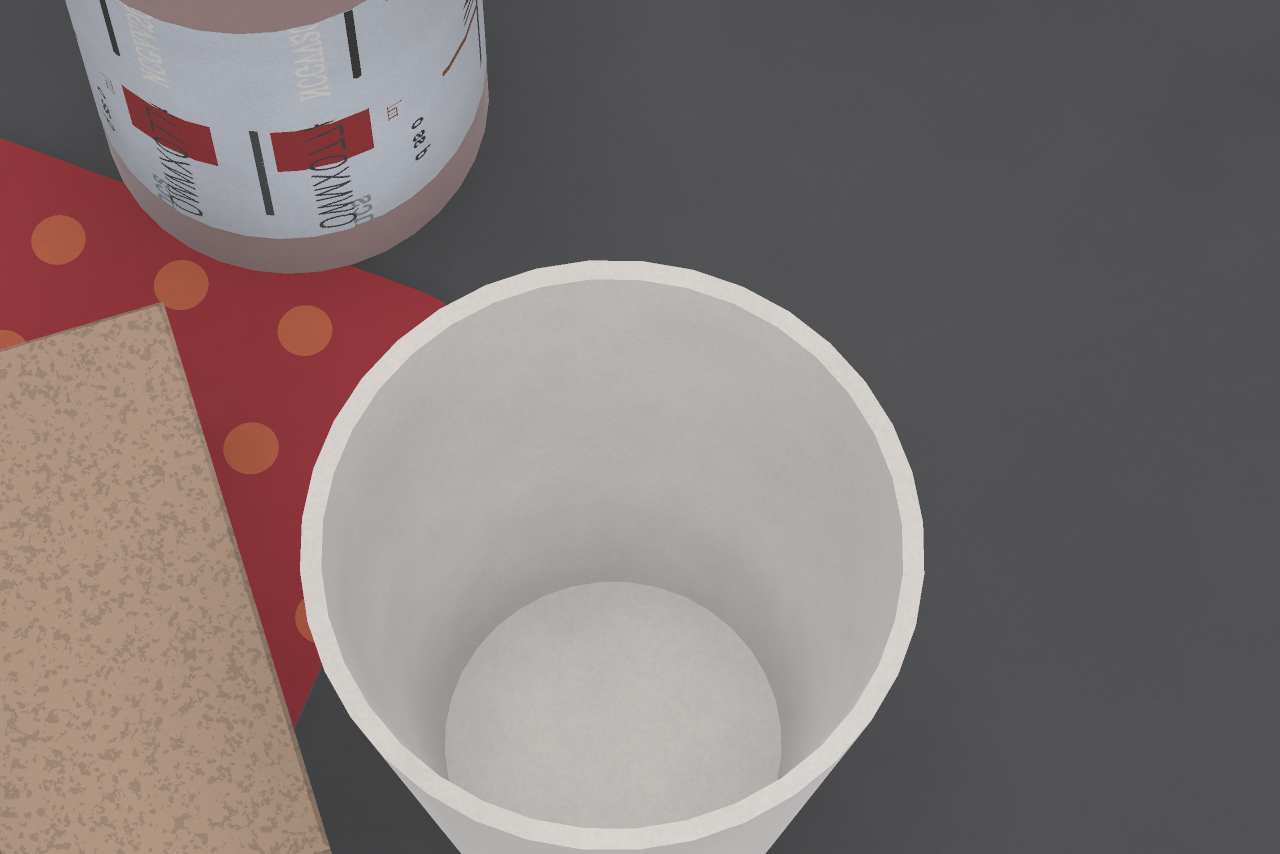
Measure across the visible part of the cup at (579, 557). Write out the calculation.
Real size ≈ 8.8 cm
Endpoints: (300, 557), (923, 557)
Size in pixels = 923 - 300 = 623 px
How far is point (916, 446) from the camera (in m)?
0.644
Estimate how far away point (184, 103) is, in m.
0.594
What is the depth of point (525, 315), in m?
0.549
